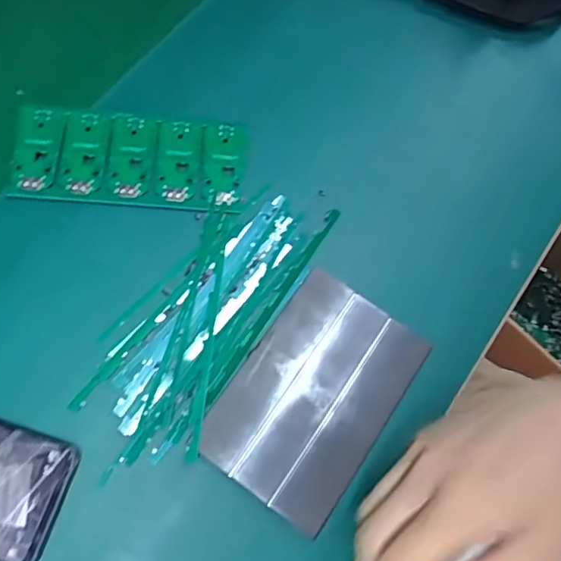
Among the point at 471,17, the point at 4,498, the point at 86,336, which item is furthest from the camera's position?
the point at 471,17

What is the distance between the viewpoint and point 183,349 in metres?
0.362

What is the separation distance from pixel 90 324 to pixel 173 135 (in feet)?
0.502

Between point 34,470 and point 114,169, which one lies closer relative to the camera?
point 34,470

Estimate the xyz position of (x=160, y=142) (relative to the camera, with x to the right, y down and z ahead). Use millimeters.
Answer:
(-90, -104, 402)

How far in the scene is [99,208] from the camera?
386 mm

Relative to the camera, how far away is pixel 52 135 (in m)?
0.394

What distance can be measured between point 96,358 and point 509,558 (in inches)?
10.37

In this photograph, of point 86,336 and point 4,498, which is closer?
point 4,498

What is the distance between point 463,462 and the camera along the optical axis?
258mm

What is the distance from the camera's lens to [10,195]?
0.379m

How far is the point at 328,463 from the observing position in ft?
1.151

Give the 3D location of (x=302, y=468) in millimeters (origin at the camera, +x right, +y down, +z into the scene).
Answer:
(14, 120, 348)

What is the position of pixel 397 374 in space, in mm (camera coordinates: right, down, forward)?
(79, 64, 370)

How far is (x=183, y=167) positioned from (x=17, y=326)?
0.163 meters

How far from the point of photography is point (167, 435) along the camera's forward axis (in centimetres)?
34.7

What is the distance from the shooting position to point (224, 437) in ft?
1.138

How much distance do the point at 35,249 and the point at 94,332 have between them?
0.073 m

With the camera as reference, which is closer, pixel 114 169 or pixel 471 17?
pixel 114 169

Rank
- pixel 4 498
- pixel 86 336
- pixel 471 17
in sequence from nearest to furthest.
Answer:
pixel 4 498 < pixel 86 336 < pixel 471 17

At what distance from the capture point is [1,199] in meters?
0.378

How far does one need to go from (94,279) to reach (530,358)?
0.605 metres

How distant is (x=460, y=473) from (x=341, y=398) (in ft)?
0.381
